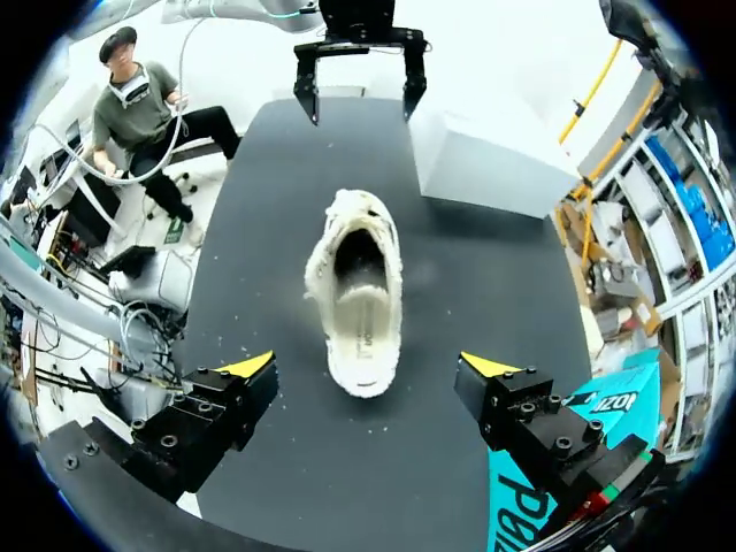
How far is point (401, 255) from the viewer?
13.61 inches

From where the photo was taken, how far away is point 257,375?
0.081 meters

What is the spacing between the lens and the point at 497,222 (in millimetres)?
397

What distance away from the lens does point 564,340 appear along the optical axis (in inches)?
12.28

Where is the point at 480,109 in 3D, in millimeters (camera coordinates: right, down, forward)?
(222, -330, 371)

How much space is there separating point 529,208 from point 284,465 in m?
0.585

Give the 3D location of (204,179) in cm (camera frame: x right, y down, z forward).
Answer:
(-117.0, -66.0, 133.2)

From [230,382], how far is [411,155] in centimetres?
48.5

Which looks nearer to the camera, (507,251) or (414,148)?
(507,251)

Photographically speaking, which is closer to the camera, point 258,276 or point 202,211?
point 258,276

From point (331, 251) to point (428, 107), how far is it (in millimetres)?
326

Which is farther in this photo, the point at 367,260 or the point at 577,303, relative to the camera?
the point at 577,303

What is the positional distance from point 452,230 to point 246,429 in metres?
0.379

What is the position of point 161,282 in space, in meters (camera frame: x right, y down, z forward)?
(-0.841, 0.036, 0.713)

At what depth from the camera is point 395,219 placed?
1.220 ft

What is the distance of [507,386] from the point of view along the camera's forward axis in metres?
0.064

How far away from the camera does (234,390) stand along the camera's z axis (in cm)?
6.5

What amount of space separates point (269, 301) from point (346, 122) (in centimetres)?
43.0

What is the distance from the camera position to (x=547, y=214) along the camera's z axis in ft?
1.423

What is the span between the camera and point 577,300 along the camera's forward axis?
0.350 meters

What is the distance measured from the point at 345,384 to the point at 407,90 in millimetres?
294

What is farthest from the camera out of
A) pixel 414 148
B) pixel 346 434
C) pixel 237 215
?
pixel 414 148

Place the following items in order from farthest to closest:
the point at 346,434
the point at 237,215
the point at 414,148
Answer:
the point at 414,148
the point at 237,215
the point at 346,434
